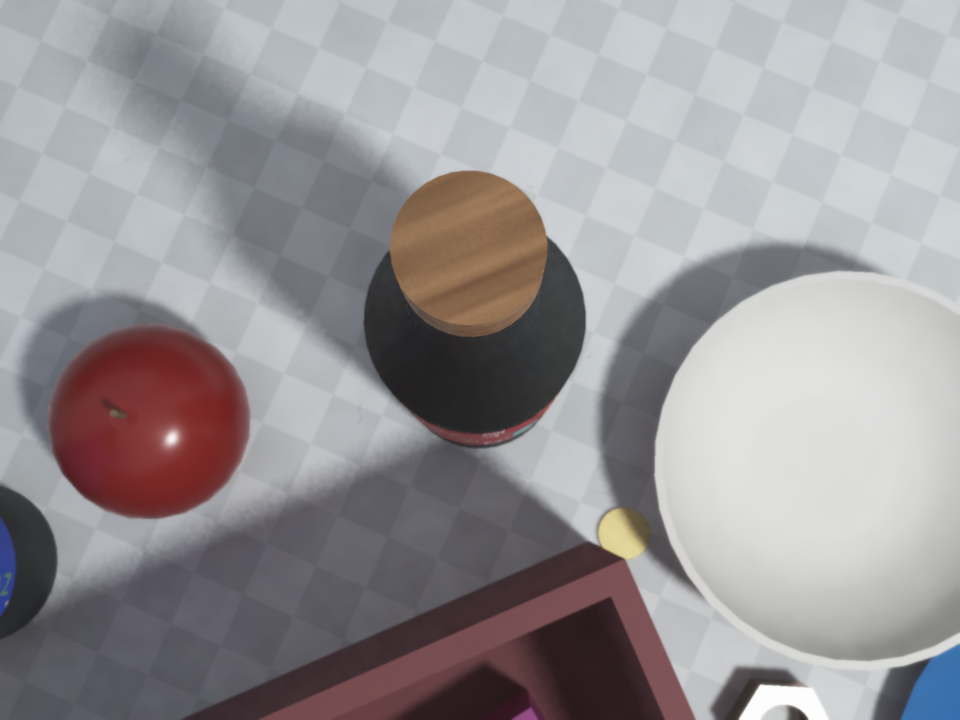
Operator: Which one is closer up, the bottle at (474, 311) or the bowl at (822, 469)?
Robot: That's the bottle.
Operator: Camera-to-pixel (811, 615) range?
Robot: That's 423 mm.
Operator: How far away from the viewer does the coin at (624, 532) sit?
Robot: The camera is 444 mm from the coin at (624, 532).
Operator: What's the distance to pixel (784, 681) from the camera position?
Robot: I'd estimate 436 mm.
